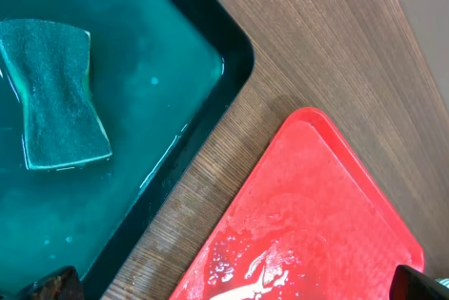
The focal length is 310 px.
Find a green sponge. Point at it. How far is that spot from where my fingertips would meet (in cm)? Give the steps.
Where the fingertips would meet: at (233, 282), depth ≈ 9.5 cm
Green sponge: at (44, 47), depth ≈ 18.7 cm
Ahead = object depth - fingertip depth = 18.7 - 9.5 = 9.2 cm
Right of the fingertips ≈ -11.6 cm
Down from the fingertips ≈ -11.0 cm
Straight-line distance = sqrt(ahead^2 + right^2 + down^2) = sqrt(9.2^2 + (-11.6)^2 + (-11.0)^2) = 18.4 cm
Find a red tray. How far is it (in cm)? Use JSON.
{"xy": [286, 281], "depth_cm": 36.2}
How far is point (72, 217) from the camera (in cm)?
23.0
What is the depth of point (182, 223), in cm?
28.4
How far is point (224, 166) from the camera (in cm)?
30.3
